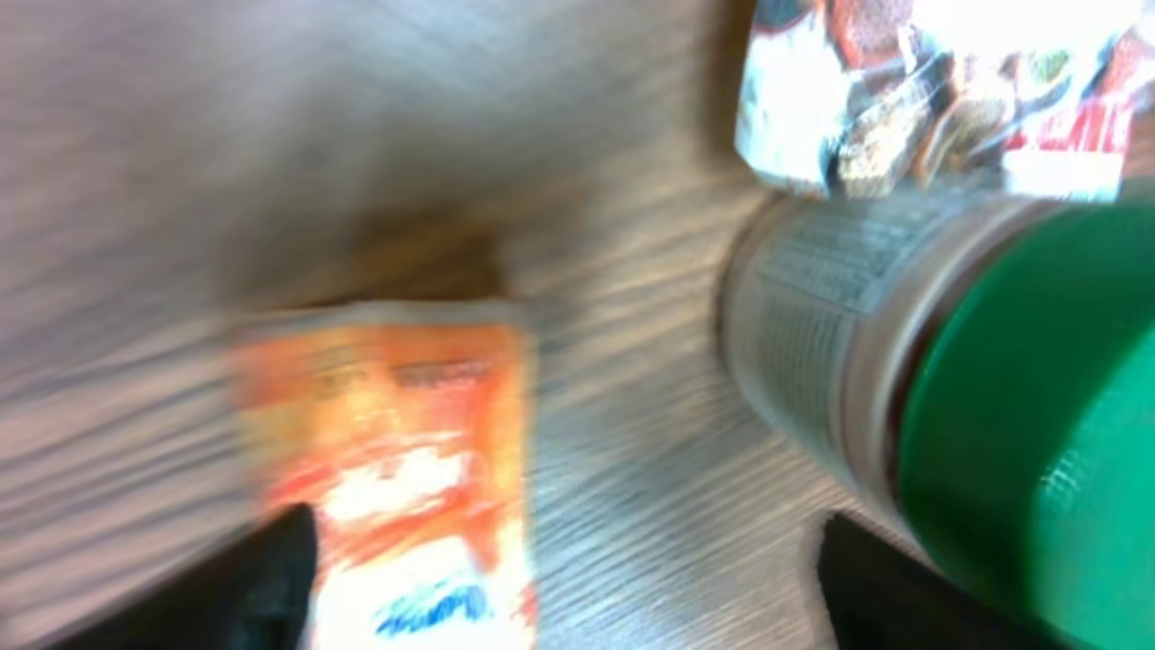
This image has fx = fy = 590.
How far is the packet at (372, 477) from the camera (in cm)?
11.0
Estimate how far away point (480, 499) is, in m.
0.117
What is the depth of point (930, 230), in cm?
9.4
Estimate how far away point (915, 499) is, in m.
0.086
